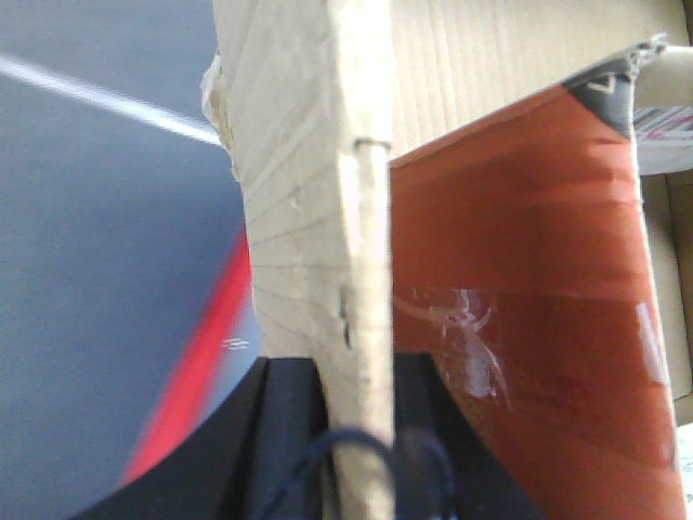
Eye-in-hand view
Tell me the distance between the camera and the spot at (615, 29). No need to be exact. Don't use digits. Thirty-two centimetres.
Is the spot at (313, 213) at a shallower depth than the spot at (69, 490)? Yes.
What distance is the spot at (556, 140) from the camera at? No need to be exact. Don't use digits. Twelve centimetres.
Quick check: how far is the spot at (69, 490) from the spot at (262, 385)? No need to be exact. Don't use digits. Forty-eight centimetres.
Which sits further from the lens, the spot at (262, 385) or the spot at (514, 119)? The spot at (514, 119).
how far is it the spot at (313, 213) to the spot at (556, 140)
No need to be exact. Don't use digits. Six centimetres.
